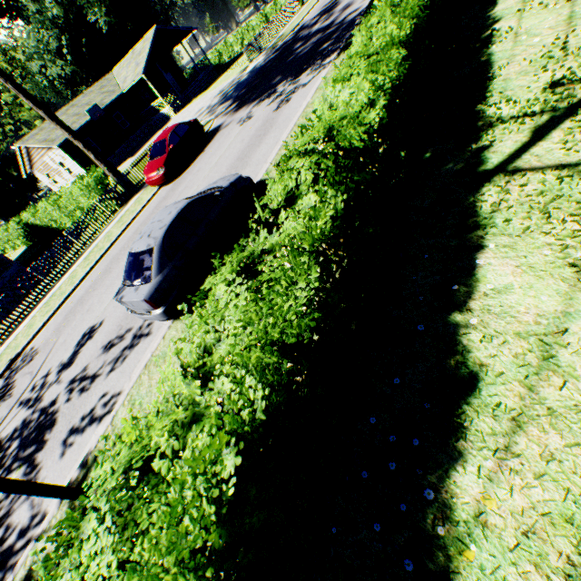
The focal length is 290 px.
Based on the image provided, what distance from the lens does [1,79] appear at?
15.1 metres

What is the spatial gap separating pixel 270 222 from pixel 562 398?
3546mm

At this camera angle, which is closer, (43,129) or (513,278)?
(513,278)

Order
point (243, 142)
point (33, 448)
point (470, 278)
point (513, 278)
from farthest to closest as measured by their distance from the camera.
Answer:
point (243, 142) > point (33, 448) > point (470, 278) > point (513, 278)

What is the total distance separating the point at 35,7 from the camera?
40.3 metres

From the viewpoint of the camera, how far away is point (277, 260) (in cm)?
322

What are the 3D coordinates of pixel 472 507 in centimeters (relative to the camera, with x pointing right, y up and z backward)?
(167, -199, -266)

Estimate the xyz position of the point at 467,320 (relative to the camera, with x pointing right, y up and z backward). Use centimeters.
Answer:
(223, -37, -366)

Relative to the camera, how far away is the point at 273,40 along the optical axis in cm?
2794

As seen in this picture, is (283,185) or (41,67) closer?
(283,185)

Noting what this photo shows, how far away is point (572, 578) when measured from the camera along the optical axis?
2.17 meters

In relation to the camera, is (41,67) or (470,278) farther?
(41,67)

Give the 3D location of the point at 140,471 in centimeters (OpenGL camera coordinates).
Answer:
(-130, -156, -251)

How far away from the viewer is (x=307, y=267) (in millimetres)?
2961

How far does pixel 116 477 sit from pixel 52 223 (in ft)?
94.3

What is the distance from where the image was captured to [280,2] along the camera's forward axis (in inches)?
1284

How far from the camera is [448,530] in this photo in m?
2.65

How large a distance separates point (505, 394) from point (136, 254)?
23.5 ft

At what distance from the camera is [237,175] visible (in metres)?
8.21

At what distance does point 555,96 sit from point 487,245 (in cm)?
354

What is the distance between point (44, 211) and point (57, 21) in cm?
3734

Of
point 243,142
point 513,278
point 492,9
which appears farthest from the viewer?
point 243,142

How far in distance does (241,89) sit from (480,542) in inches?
1023
